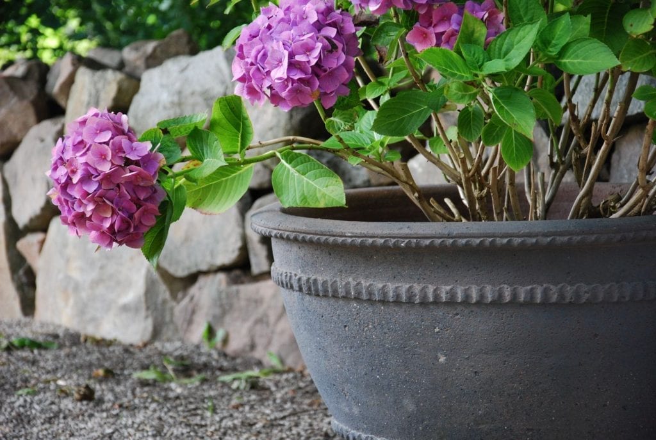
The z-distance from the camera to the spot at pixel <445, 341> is 1.5 m.
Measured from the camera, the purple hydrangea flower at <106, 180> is 1.4 m away.
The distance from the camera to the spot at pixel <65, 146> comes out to 1.5 m.
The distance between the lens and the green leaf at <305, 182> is 1.5 m.
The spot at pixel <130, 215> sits 1.5 m from the camera.
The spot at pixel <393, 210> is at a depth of 1.9 m.
